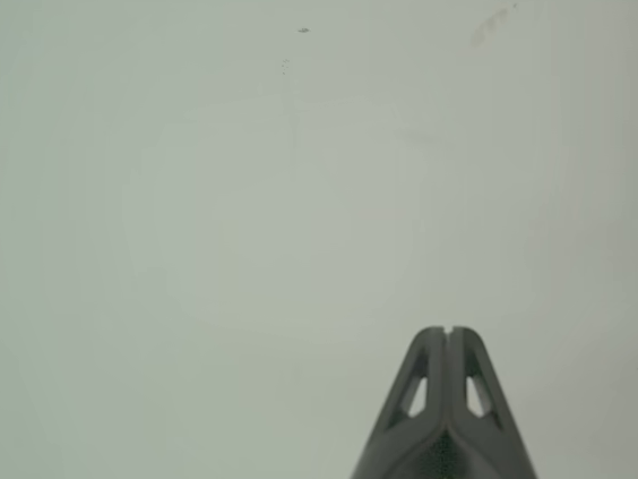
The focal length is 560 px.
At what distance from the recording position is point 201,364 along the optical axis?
67.4 centimetres

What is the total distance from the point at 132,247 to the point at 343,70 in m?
0.285

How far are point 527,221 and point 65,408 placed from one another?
58.7 centimetres

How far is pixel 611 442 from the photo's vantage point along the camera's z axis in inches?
24.96

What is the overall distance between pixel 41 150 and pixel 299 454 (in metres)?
0.436

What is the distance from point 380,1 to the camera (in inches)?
20.03

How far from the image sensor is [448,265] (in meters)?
0.585

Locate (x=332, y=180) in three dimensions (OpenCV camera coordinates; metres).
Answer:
(0.013, -0.058, 0.572)

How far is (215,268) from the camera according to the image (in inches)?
24.70

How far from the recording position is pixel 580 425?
0.632 m

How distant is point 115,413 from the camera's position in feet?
2.344

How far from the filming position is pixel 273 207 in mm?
593

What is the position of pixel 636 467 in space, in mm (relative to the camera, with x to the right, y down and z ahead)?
(419, 305, 643)

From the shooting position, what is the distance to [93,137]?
59.4 centimetres

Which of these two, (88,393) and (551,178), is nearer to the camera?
(551,178)

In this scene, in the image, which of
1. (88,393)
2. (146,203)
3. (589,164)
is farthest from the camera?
(88,393)

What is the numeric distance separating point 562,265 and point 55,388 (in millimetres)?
604

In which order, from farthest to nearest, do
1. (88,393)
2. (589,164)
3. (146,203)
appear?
(88,393) > (146,203) > (589,164)

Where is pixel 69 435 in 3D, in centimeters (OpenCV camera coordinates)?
(-30.5, 24.4, 73.5)

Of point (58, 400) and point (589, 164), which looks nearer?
point (589, 164)

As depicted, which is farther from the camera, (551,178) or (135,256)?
(135,256)

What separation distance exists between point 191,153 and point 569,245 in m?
0.393

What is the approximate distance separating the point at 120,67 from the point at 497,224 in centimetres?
38.0
